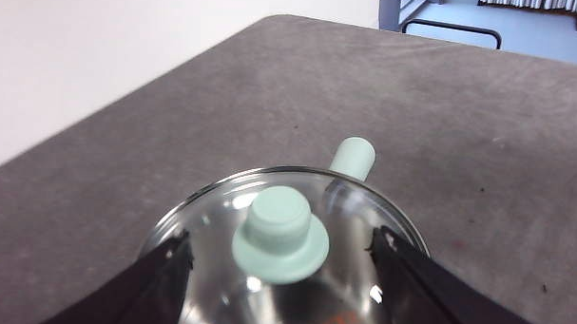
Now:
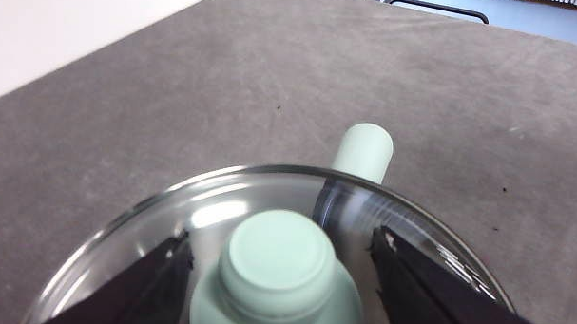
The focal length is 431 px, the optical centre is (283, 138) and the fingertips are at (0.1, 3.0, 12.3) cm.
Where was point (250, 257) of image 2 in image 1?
[263, 207]
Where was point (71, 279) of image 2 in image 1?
[166, 227]
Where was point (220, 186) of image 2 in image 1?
[249, 182]
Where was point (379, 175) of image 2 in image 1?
[362, 175]
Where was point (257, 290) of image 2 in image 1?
[266, 223]
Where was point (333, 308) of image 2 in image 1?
[311, 239]
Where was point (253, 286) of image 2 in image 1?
[264, 222]
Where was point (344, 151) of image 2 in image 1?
[338, 158]
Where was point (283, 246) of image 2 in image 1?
[281, 203]
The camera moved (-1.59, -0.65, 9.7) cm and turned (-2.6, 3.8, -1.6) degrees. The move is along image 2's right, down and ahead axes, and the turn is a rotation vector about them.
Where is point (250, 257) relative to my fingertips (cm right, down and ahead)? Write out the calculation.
Match in image 1: (263, 207)
Lens distortion: small
With the camera's turn undone = (263, 207) rotated by (2.6, -3.8, 1.6) degrees = (233, 186)
Disparity in y = 186 − 257 = -71 px
Pixels from centre = 186 − 138 = 48 px
Depth = (focal length × move down − pixels from centre × move ahead) / disparity = (431 × (-0.65) − 48 × 9.7) / (-71) = (-280.15 − 465.6) / (-71) = -745.75 / (-71) = 10.5 cm
Right of the camera = (x − centre x) × depth / focal length = (250 − 283) × 10.5 / 431 = -0.8 cm
Down from the camera = (y − centre y) × depth / focal length = (257 − 138) × 10.5 / 431 = 2.9 cm
Offset = (right, down, depth) − fingertips = (-0.8, 2.9, 10.5) − (0.1, 3.0, 12.3) = (-0.9, -0.1, -1.8) cm
Between the fingers? yes
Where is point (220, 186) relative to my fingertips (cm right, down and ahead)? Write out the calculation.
Match in image 1: (249, 182)
Lens distortion: small
With the camera's turn undone = (249, 182) rotated by (2.6, -3.8, 1.6) degrees = (219, 161)
Disparity in y = 161 − 186 = -25 px
Pixels from centre = 161 − 138 = 23 px
Depth = (focal length × move down − pixels from centre × move ahead) / disparity = (431 × (-0.65) − 23 × 9.7) / (-25) = (-280.15 − 223.1) / (-25) = -503.25 / (-25) = 20.1 cm
Right of the camera = (x − centre x) × depth / focal length = (220 − 283) × 20.1 / 431 = -2.9 cm
Down from the camera = (y − centre y) × depth / focal length = (186 − 138) × 20.1 / 431 = 2.2 cm
Offset = (right, down, depth) − fingertips = (-2.9, 2.2, 20.1) − (0.1, 3.0, 12.3) = (-3.0, -0.8, 7.8) cm
Between the fingers? no
